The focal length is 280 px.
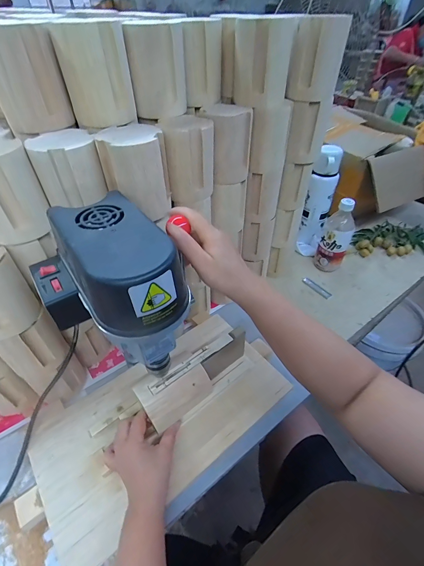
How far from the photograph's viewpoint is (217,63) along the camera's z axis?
42.4cm

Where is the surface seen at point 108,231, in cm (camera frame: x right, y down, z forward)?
(-9.6, -4.8, 25.9)

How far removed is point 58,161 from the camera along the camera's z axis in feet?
1.036

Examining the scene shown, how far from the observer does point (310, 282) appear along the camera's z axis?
0.701m

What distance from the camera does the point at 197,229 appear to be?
1.039ft

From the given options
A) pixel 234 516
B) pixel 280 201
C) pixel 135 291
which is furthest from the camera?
pixel 234 516

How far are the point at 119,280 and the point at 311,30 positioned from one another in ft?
1.465

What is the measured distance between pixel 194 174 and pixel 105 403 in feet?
1.278

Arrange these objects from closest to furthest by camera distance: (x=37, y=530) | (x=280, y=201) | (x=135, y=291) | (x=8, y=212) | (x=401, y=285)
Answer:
(x=135, y=291), (x=8, y=212), (x=37, y=530), (x=280, y=201), (x=401, y=285)

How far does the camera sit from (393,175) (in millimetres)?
873

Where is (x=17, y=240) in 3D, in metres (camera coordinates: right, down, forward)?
(-0.238, -0.052, 0.341)

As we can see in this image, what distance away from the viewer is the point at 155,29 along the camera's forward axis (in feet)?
1.100

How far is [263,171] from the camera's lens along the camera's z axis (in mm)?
483

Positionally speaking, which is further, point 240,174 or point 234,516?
point 234,516

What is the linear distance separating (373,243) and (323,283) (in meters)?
0.226

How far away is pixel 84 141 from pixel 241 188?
0.259m

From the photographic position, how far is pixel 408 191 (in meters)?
0.877

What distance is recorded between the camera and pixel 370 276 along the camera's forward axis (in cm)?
71.5

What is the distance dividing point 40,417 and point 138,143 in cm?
43.9

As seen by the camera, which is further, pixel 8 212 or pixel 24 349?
pixel 24 349

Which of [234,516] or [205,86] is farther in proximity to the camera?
[234,516]

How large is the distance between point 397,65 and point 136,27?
256.7 cm

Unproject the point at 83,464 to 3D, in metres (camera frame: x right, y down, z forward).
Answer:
(-0.186, 0.261, 0.403)
